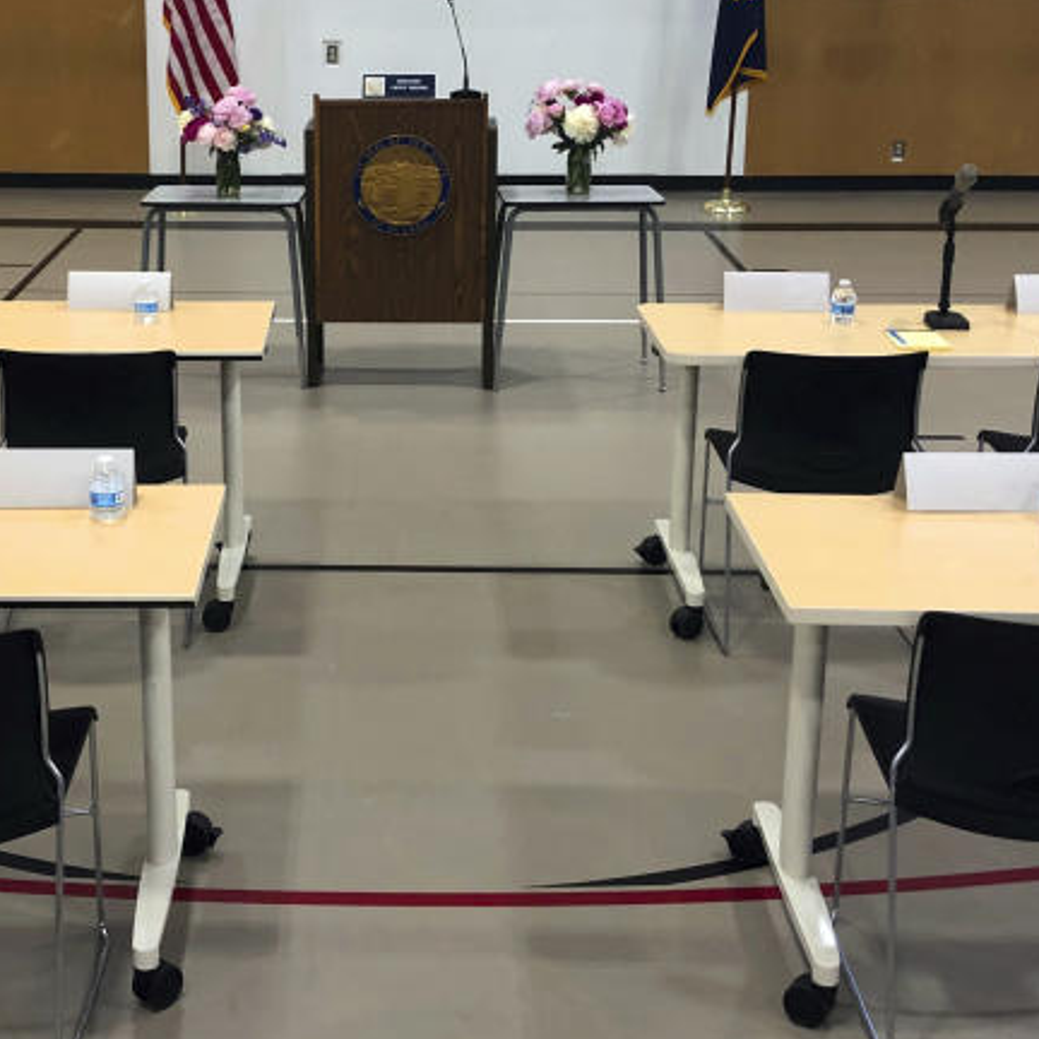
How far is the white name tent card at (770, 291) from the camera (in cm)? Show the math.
Endpoints: (722, 290), (830, 293)
Physical size: about 35.7 cm
Apparent size = sqrt((830 - 722)^2 + (293 - 290)^2) = 108 px
Focal length: about 1740 px
Depth = focal length * physical size / apparent size = 1740 * 35.7 / 108 = 575.2 cm
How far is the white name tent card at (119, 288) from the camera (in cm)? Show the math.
Endpoints: (65, 290), (172, 291)
Physical size: about 35.6 cm
Apparent size = sqrt((172 - 65)^2 + (291 - 290)^2) = 107 px
Depth = focal length * physical size / apparent size = 1740 * 35.6 / 107 = 578.9 cm
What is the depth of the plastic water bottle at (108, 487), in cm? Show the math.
Endpoints: (111, 451), (111, 522)
Physical size: about 14.9 cm
Apparent size = 522 - 451 = 71 px
Depth = focal length * physical size / apparent size = 1740 * 14.9 / 71 = 365.2 cm
